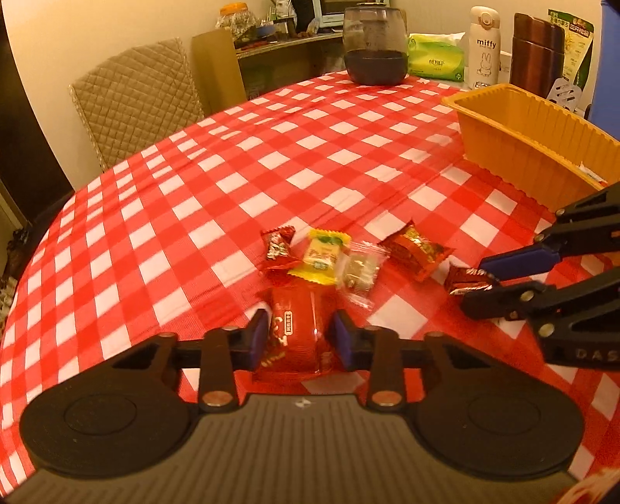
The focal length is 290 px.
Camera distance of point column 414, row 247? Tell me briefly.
Roughly 179mm.
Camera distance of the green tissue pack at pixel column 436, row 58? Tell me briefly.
Roughly 483mm.
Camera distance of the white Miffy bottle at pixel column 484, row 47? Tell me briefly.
Roughly 370mm.
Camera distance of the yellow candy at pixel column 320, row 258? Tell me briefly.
Roughly 194mm.
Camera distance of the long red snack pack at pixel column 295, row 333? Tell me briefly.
Roughly 133mm.
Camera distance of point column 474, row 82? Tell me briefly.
Roughly 441mm.
